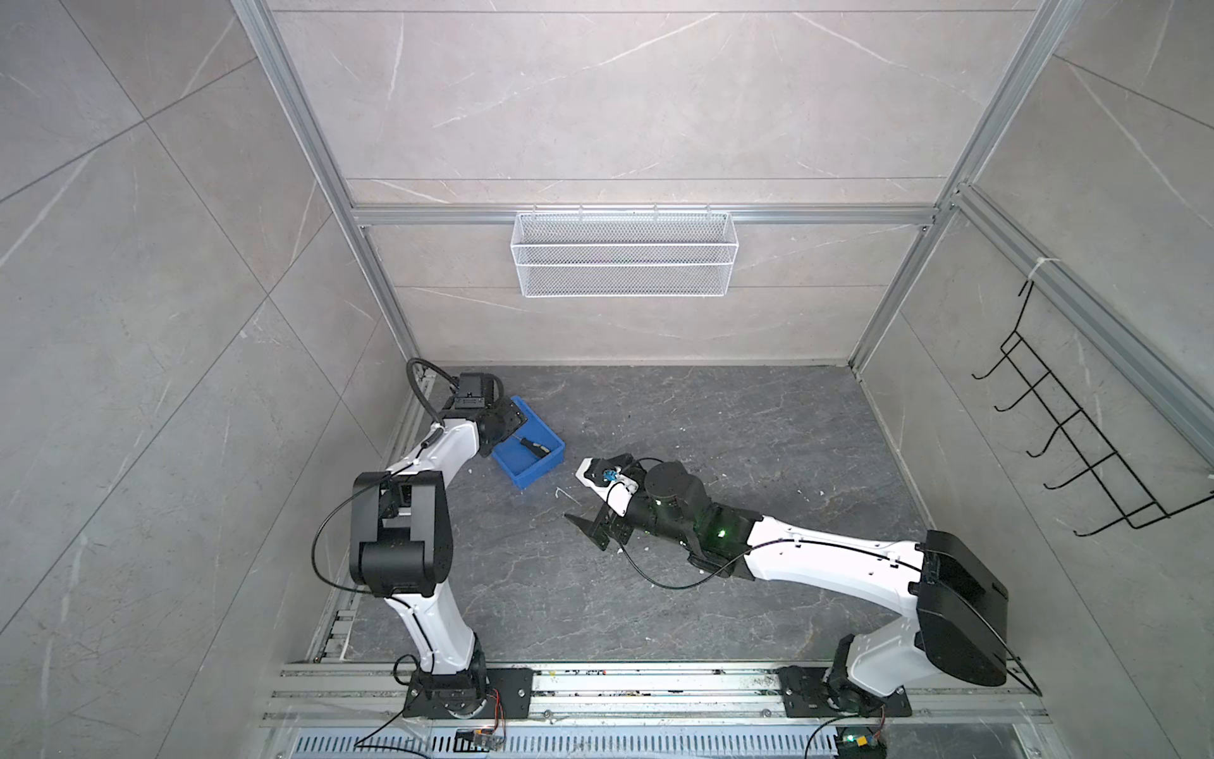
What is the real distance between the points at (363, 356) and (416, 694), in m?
0.680
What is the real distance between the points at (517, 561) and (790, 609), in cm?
51.7
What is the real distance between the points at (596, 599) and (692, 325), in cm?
69.5
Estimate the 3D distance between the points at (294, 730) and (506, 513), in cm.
46.4
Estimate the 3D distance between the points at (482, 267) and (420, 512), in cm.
70.1
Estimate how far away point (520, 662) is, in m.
0.782
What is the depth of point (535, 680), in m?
0.769
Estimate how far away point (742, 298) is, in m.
1.112
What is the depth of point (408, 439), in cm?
110.5
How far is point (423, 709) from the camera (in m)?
0.734
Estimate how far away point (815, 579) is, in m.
0.520
